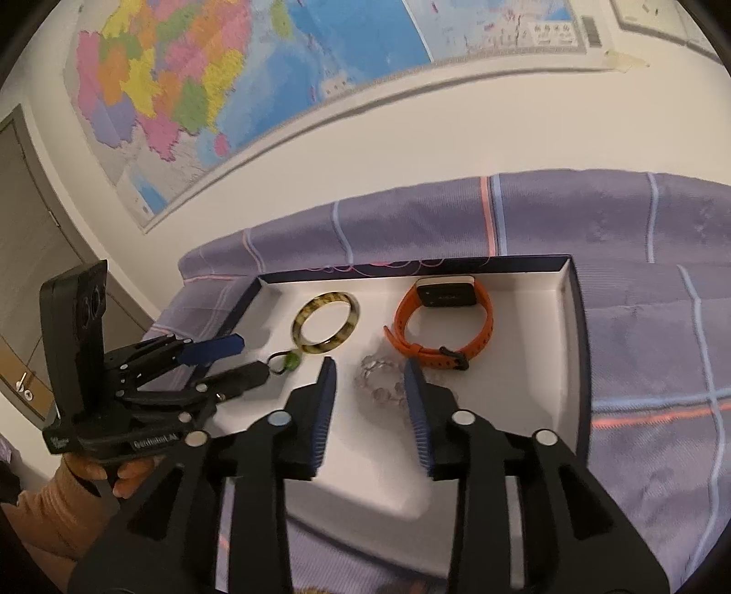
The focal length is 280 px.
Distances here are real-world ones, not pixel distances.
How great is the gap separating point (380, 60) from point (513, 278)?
8.20 inches

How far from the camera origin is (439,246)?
273mm

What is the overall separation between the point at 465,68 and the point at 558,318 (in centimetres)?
20.3

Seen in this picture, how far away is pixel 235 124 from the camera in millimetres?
267

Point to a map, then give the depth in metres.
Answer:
[183, 92], 0.237 metres

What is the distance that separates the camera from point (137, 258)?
77.1 centimetres

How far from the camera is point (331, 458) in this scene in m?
0.154

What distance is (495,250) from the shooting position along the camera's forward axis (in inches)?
9.87

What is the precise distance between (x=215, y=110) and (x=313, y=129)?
143mm

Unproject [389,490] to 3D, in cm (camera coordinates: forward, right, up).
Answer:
(12.7, 1.2, -10.8)

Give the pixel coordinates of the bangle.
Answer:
(327, 299)

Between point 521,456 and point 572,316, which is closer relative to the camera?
point 521,456

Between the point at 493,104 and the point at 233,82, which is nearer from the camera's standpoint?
the point at 493,104

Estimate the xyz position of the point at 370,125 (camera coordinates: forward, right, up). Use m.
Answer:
(0.234, 0.002, 0.161)

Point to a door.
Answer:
(27,273)

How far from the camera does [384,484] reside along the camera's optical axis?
5.16 inches

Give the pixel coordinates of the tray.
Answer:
(526, 388)

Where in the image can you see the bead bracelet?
(378, 384)

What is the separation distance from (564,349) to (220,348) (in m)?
0.249

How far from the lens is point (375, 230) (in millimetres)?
294

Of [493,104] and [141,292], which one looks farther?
[141,292]

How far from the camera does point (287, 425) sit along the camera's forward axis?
0.241 feet
